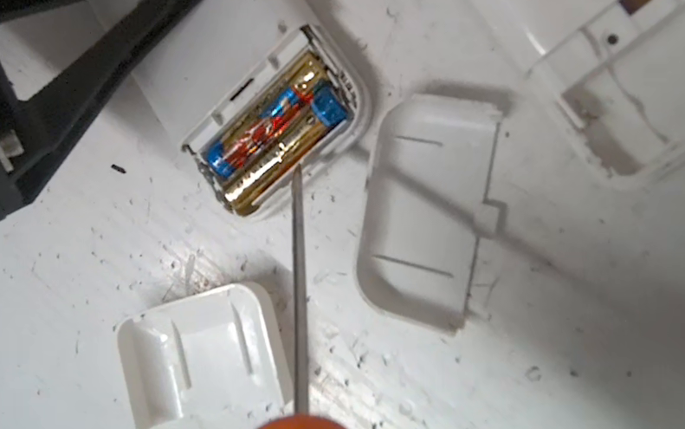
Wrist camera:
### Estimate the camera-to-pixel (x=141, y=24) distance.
152 mm.

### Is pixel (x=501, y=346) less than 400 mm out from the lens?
Yes.

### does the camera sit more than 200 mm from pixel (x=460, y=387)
No.

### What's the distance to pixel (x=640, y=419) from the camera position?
147 mm.

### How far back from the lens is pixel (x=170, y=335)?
185 mm.

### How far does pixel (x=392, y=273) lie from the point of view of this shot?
163 mm.

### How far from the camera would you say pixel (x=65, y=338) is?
204 mm.

